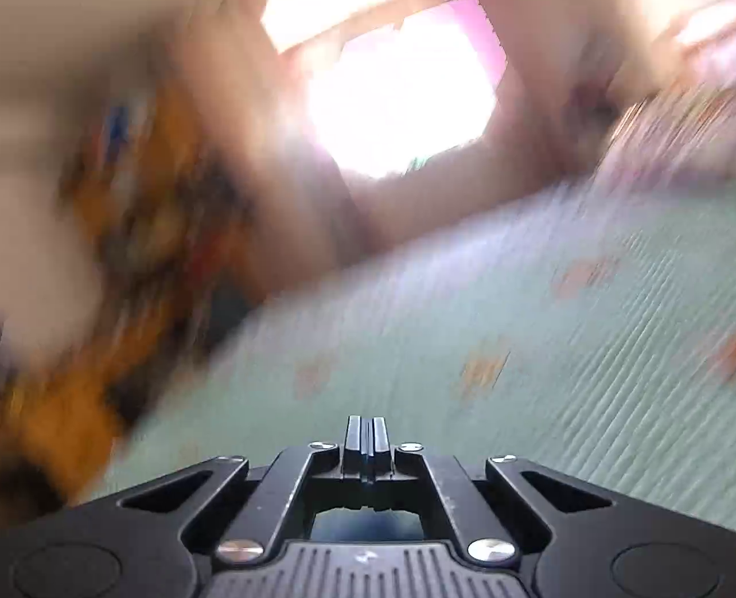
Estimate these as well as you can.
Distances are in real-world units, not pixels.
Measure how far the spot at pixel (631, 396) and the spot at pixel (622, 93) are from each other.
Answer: 7.4 feet
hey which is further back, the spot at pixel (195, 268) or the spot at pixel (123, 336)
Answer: the spot at pixel (195, 268)
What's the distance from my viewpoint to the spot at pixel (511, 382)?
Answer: 1.7 feet
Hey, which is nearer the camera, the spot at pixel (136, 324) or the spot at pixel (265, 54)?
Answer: the spot at pixel (136, 324)
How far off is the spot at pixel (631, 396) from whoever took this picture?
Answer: 1.3 feet
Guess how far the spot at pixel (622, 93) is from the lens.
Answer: 6.1 feet
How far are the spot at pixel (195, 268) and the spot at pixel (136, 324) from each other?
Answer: 1.9 feet
